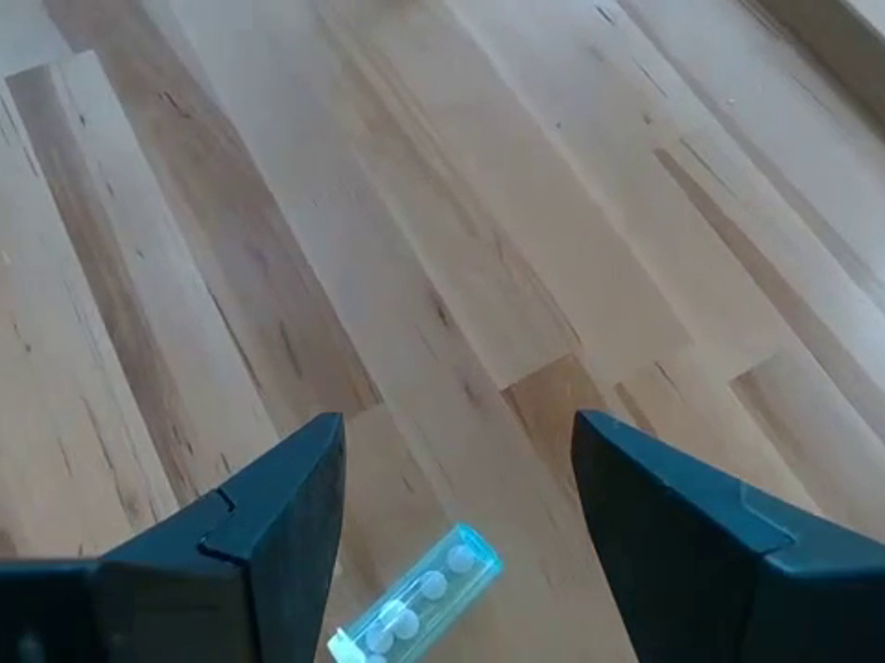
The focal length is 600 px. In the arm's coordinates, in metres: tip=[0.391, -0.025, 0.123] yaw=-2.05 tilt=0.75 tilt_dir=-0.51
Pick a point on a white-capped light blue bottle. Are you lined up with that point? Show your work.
White-capped light blue bottle: pixel (402, 625)
Where the gripper would land if lowered vertically: (430, 510)
Error right in the image ≈ -0.010 m
Error up in the image ≈ -0.039 m
Image right, in the arm's axes = (cos(yaw), sin(yaw)) = (cos(-2.05), sin(-2.05)) = (-0.461, -0.887)
Image up, in the arm's axes = (-sin(yaw), cos(yaw)) = (0.887, -0.461)
Move = error right · image right + error up · image up = -0.010 · (-0.461, -0.887) + (-0.039) · (0.887, -0.461) = (-0.030, 0.027) m
New position = tip + move = (0.391, -0.025) + (-0.030, 0.027) = (0.361, 0.002) m
Length of the move = √((-0.030)² + 0.027²) = 0.040 m
Lined up (within 0.02 m)? 0.040 ≥ 0.02, so no
